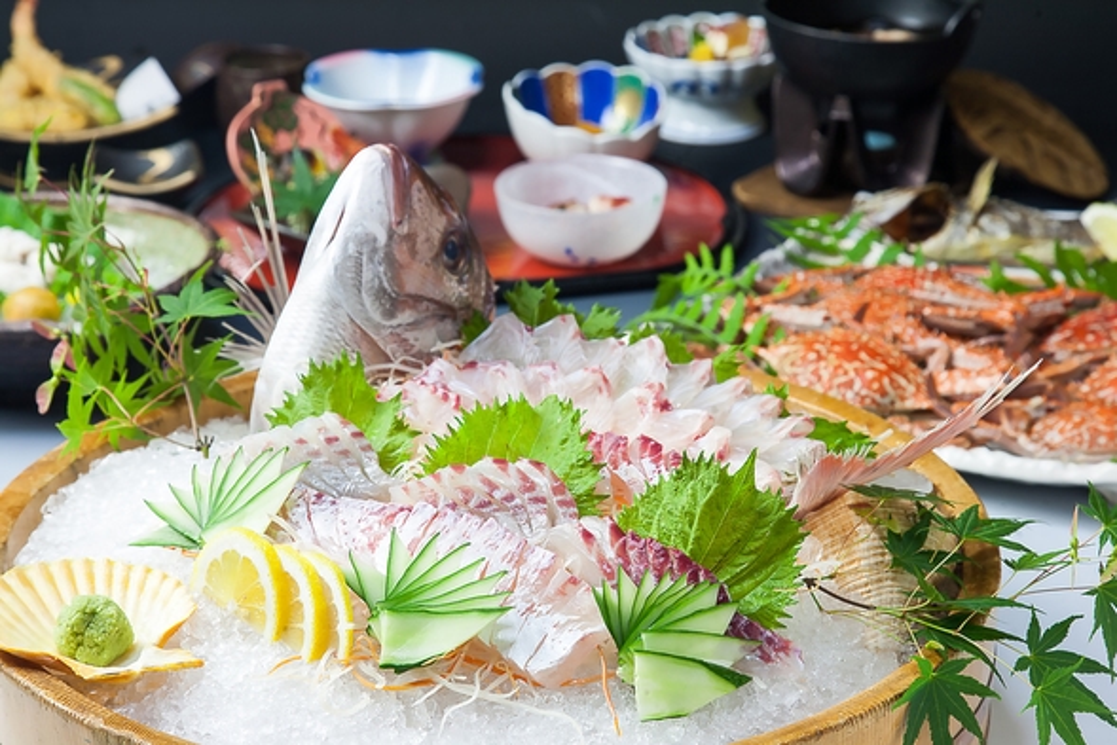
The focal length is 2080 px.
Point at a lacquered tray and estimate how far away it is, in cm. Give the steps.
Pixel: (503, 254)
Endpoints: (200, 217), (738, 232)
Size in the image = sqrt((738 - 200)^2 + (232 - 217)^2) = 538 px
Physical size: about 40.8 cm
Depth = focal length * physical size / size in the image = 2080 * 40.8 / 538 = 157.7 cm
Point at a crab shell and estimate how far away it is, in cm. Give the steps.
Pixel: (850, 368)
Endpoints: (759, 349), (928, 393)
Size in the image = sqrt((928 - 759)^2 + (393 - 349)^2) = 175 px
Physical size: about 10.6 cm
Depth = focal length * physical size / size in the image = 2080 * 10.6 / 175 = 126.0 cm
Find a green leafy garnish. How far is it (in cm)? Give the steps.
Pixel: (120, 327)
Endpoints: (33, 145), (200, 448)
Size in the image = sqrt((200 - 33)^2 + (448 - 145)^2) = 346 px
Physical size: about 18.0 cm
Depth = focal length * physical size / size in the image = 2080 * 18.0 / 346 = 108.2 cm
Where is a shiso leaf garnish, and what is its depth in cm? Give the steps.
Pixel: (725, 531)
Endpoints: (659, 480), (795, 586)
Size in the image = sqrt((795 - 659)^2 + (586 - 480)^2) = 172 px
Physical size: about 7.7 cm
Depth = focal length * physical size / size in the image = 2080 * 7.7 / 172 = 93.1 cm
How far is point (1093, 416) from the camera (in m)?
1.213
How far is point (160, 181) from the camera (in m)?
1.636
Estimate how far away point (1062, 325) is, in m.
1.347
